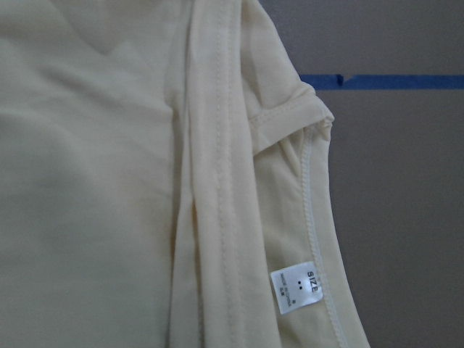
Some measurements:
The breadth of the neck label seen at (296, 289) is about 2.5 centimetres.
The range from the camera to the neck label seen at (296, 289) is 16.7 centimetres.
